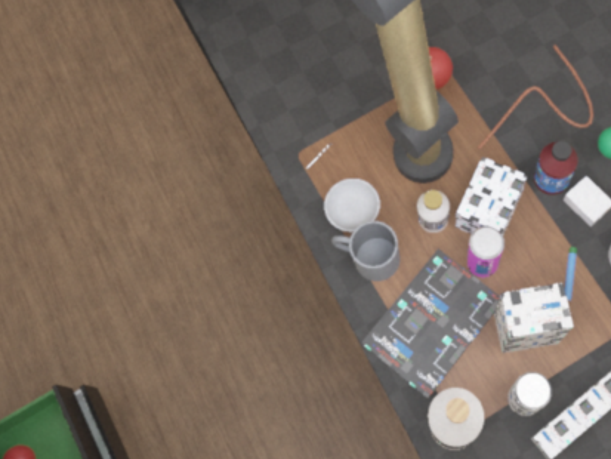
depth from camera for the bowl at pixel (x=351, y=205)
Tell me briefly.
Approximately 1.48 m.
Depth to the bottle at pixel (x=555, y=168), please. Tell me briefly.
About 1.33 m from the camera.
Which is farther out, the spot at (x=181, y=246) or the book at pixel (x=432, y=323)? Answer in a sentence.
The spot at (x=181, y=246) is deeper.
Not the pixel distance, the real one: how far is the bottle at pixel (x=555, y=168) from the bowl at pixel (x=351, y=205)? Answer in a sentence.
It's about 0.36 m.
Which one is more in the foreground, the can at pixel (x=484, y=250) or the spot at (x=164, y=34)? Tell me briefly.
The can at pixel (x=484, y=250).
